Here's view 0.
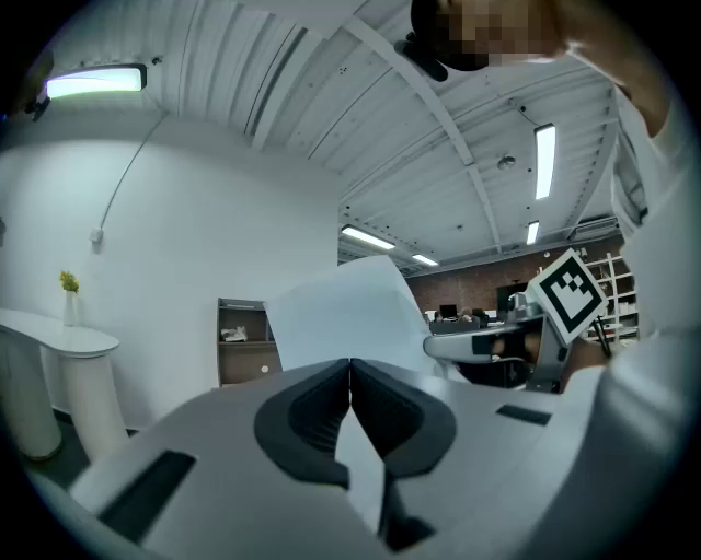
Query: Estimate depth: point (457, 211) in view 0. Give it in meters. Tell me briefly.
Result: Depth: 2.31 metres.
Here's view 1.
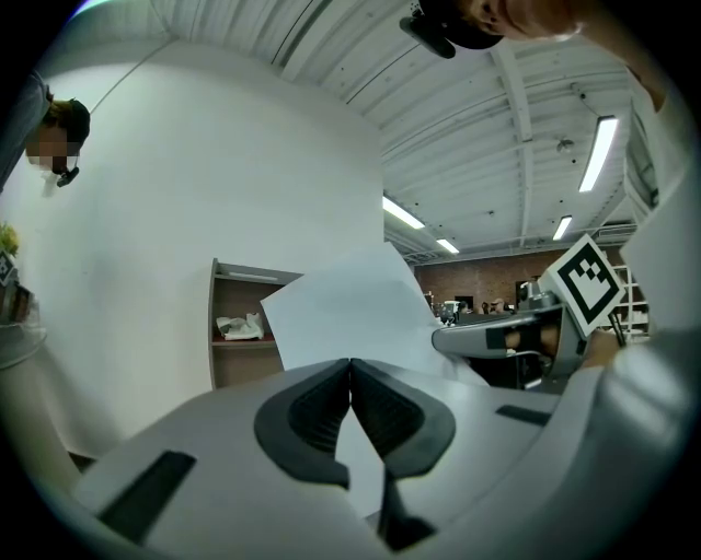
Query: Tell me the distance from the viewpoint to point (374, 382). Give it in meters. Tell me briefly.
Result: 0.08 metres.
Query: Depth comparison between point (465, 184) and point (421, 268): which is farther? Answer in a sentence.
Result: Point (421, 268) is the more distant one.
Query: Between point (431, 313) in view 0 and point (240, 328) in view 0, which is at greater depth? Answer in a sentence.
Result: Point (431, 313) in view 0 is further.
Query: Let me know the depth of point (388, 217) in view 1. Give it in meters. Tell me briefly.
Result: 2.89 metres.
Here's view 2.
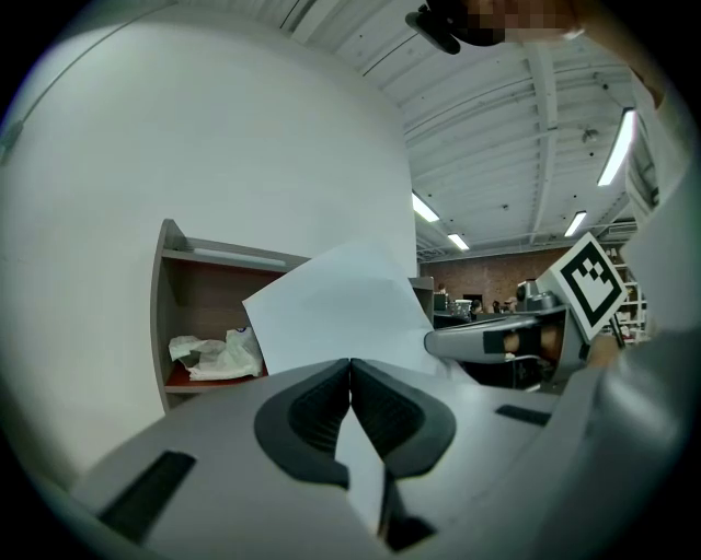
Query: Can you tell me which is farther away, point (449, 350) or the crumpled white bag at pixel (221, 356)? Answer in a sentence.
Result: The crumpled white bag at pixel (221, 356) is farther.
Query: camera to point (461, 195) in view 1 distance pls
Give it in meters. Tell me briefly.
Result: Estimated at 2.04 metres.
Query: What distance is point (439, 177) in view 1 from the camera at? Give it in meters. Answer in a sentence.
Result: That's 1.78 metres.
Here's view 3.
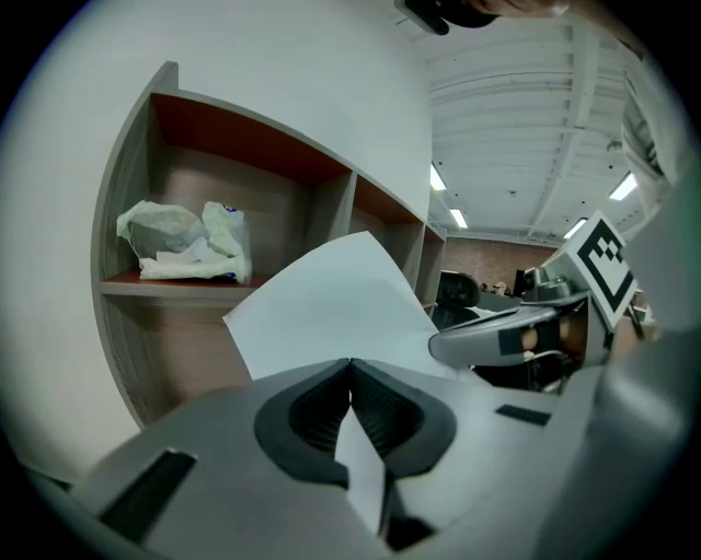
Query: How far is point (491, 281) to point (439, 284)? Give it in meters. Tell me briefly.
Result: About 4.54 metres, straight-line.
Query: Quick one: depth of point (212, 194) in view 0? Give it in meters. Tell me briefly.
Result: Around 0.87 metres.
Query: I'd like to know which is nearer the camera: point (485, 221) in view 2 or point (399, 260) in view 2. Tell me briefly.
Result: Point (399, 260) in view 2.
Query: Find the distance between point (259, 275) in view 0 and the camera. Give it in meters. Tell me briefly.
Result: Somewhere near 1.05 metres.
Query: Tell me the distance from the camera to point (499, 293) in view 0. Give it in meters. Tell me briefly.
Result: Approximately 3.46 metres.
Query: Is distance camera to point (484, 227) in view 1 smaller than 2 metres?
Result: No.
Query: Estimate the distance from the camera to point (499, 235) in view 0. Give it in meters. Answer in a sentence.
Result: Its depth is about 2.68 metres.
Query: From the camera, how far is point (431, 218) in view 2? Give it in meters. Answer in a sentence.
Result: I'd estimate 2.14 metres.
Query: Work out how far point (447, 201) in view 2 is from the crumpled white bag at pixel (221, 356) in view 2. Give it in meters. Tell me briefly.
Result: Just about 3.06 metres.
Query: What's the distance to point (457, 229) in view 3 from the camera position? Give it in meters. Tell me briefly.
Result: Close to 4.16 metres.
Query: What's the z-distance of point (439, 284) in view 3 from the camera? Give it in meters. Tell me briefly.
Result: Around 0.75 metres.
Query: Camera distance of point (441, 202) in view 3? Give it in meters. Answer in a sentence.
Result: Its depth is about 2.90 metres.
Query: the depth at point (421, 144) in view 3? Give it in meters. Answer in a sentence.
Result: Point (421, 144) in view 3 sits about 0.62 metres away.
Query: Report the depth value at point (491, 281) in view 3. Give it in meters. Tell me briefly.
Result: Around 3.71 metres.
